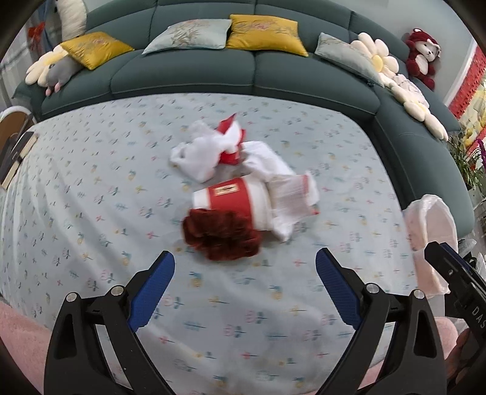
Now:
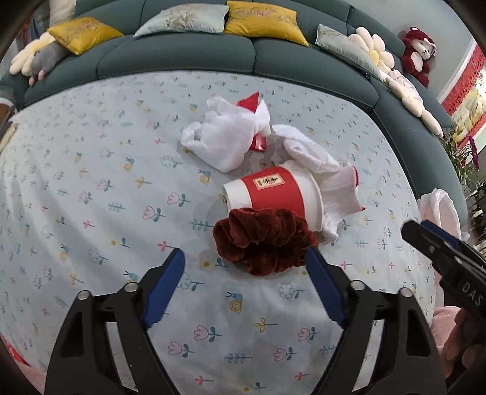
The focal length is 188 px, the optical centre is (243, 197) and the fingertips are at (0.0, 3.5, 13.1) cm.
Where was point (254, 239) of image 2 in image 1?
[204, 231]
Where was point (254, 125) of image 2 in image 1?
[218, 146]
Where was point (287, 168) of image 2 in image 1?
[245, 178]
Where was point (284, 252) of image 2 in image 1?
[232, 244]
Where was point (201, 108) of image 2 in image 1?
[190, 128]
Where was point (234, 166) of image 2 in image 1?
[207, 178]
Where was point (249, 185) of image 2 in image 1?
[211, 192]
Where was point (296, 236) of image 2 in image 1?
[237, 231]
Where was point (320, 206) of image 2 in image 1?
[267, 209]
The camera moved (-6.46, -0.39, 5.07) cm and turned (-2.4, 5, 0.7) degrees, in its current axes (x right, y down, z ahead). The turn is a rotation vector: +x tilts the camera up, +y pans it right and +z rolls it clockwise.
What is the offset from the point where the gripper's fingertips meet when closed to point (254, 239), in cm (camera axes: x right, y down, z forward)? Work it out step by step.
In image 1: (204, 231)
Lens distortion: small
Without the rotation = (204, 231) rotated by (2.4, -5, -0.7) degrees = (187, 224)
Parallax in x = 187 − 254 = -67 px
Pixels from centre = 187 − 243 = -56 px
Depth = (focal length × move right − pixels from centre × move ahead) / parallax = (188 × (-6.46) − (-56) × 5.07) / (-67) = (-1214.48 − (-283.92)) / (-67) = -930.56 / (-67) = 13.9 cm
Right of the camera = (x − centre x) × depth / focal length = (254 − 243) × 13.9 / 188 = 0.8 cm
Down from the camera = (y − centre y) × depth / focal length = (239 − 197) × 13.9 / 188 = 3.1 cm
Offset = (right, down, depth) − fingertips = (0.8, 3.1, 13.9) − (0.0, 3.5, 13.1) = (0.8, -0.4, 0.8) cm
Between the fingers? maybe
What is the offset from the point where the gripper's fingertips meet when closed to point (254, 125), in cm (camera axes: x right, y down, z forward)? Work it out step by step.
In image 1: (218, 146)
Lens distortion: small
Without the rotation = (218, 146) rotated by (2.4, -5, -0.7) degrees = (200, 137)
Parallax in x = 200 − 254 = -54 px
Pixels from centre = 200 − 243 = -43 px
Depth = (focal length × move right − pixels from centre × move ahead) / parallax = (188 × (-6.46) − (-43) × 5.07) / (-54) = (-1214.48 − (-218.01)) / (-54) = -996.47 / (-54) = 18.5 cm
Right of the camera ≈ 1.1 cm
Down from the camera ≈ -7.5 cm
Offset = (right, down, depth) − fingertips = (1.1, -7.5, 18.5) − (0.0, 3.5, 13.1) = (1.1, -11.0, 5.4) cm
Between the fingers? no
